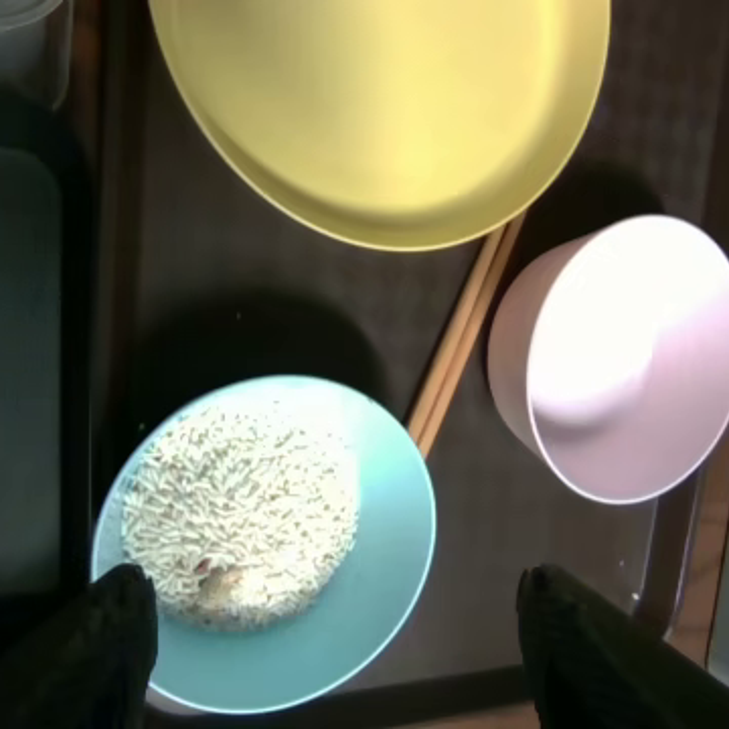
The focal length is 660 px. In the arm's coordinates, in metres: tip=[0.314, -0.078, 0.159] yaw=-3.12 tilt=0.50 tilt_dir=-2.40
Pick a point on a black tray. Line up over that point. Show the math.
Black tray: pixel (250, 300)
Going straight down, the gripper lands at: (163, 398)
Error right in the image ≈ 0.033 m
Error up in the image ≈ 0.036 m
Image right, in the arm's axes = (cos(yaw), sin(yaw)) = (cos(-3.12), sin(-3.12)) = (-1.000, -0.022)
Image up, in the arm's axes = (-sin(yaw), cos(yaw)) = (0.022, -1.000)
Move = error right · image right + error up · image up = 0.033 · (-1.000, -0.022) + 0.036 · (0.022, -1.000) = (-0.032, -0.037) m
Target = tip + move = (0.314, -0.078) + (-0.032, -0.037) = (0.282, -0.115) m
Distance to move = √((-0.032)² + (-0.037)²) = 0.049 m
Lined up already (within 0.02 m)? 0.049 ≥ 0.02, so no
